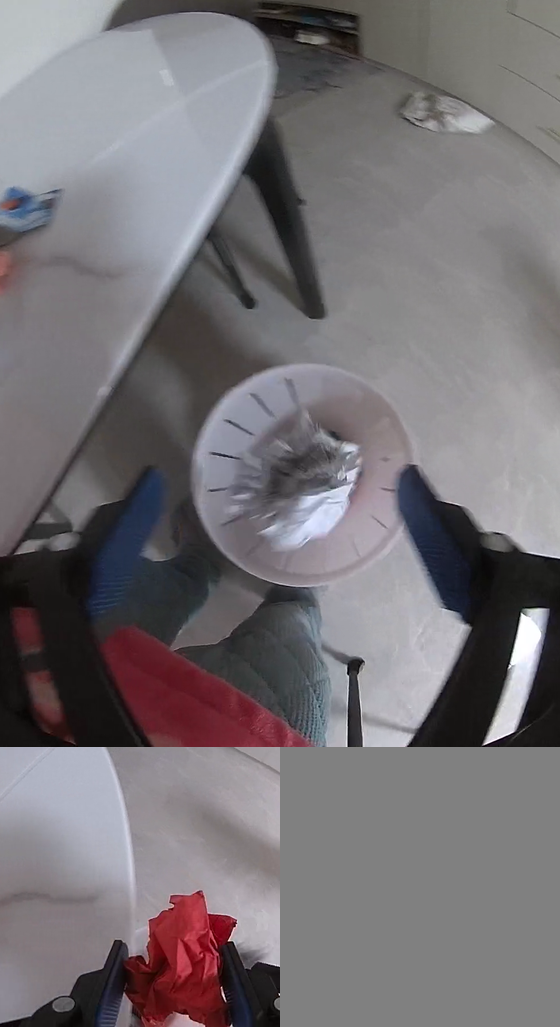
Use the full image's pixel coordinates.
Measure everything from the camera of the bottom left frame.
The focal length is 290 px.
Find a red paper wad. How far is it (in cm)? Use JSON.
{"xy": [182, 967], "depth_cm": 10.1}
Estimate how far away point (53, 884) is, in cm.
25.3
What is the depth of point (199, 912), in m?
0.115
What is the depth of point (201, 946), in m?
0.107
